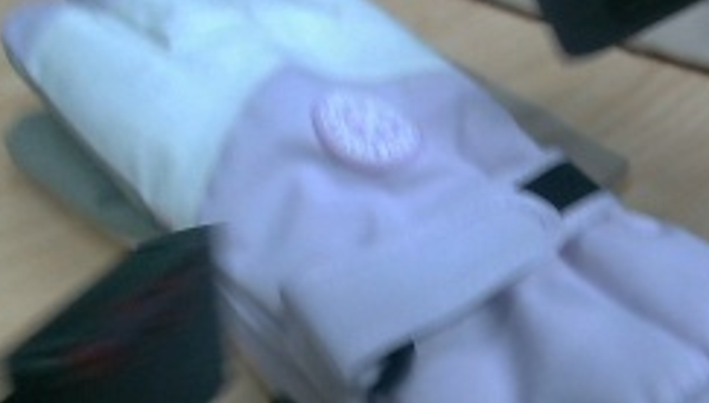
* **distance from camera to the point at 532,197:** 0.159 m
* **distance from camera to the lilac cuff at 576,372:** 0.127 m
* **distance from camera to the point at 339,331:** 0.128 m
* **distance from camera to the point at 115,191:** 0.226 m
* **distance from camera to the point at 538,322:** 0.135 m
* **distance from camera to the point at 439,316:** 0.131 m
